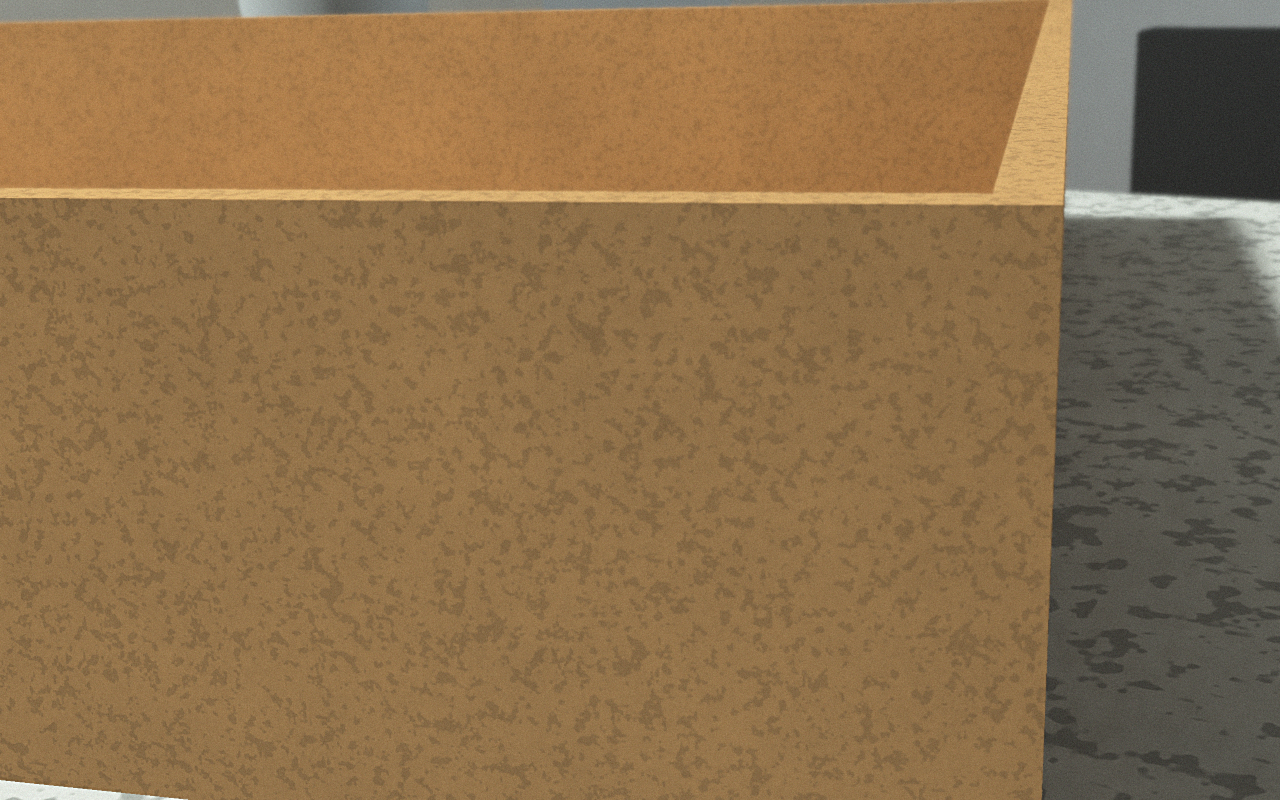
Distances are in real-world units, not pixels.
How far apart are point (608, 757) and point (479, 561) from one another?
1.07 inches

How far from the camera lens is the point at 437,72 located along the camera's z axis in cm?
58.5

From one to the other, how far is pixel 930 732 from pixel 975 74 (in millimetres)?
395

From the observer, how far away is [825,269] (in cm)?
16.9

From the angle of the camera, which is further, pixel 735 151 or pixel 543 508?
pixel 735 151

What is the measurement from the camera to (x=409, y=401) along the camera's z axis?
18.4cm

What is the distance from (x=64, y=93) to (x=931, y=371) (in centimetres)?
52.7

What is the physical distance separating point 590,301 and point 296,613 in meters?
0.054

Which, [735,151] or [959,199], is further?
[735,151]

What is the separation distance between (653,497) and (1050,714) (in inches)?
2.90

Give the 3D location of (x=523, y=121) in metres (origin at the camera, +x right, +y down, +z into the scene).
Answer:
(-0.041, -0.097, 0.582)

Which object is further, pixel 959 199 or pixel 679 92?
pixel 679 92

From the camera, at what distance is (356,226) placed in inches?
7.09

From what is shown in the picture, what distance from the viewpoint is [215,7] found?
3.314 m

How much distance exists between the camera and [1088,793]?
0.201m

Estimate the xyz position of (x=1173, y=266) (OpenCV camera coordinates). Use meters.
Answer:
(0.158, -0.039, 0.493)

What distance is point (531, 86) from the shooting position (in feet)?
1.895

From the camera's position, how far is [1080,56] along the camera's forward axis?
145.38 inches

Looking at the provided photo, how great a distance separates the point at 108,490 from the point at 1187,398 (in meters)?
0.244

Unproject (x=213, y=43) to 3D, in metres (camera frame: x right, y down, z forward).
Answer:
(-0.154, -0.129, 0.602)

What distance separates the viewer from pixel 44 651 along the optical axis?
20.6 centimetres
